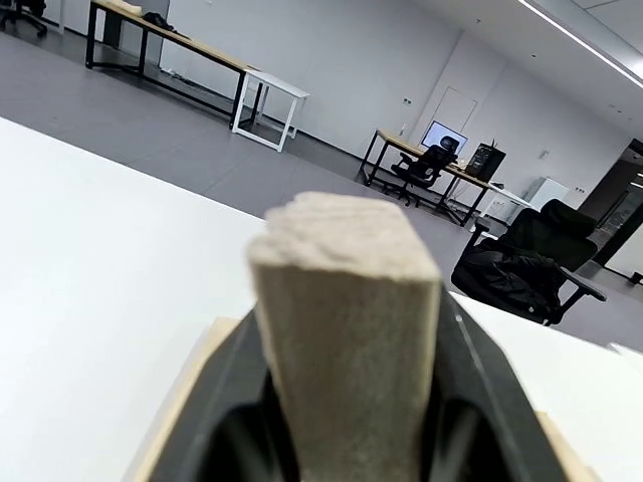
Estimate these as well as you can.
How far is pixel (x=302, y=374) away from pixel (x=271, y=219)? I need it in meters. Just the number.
0.032
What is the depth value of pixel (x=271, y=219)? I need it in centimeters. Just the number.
6.5
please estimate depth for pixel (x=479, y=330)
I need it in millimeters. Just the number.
65
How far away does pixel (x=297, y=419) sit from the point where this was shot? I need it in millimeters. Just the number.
59
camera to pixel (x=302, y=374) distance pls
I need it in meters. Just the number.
0.056
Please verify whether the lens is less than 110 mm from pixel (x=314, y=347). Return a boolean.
true
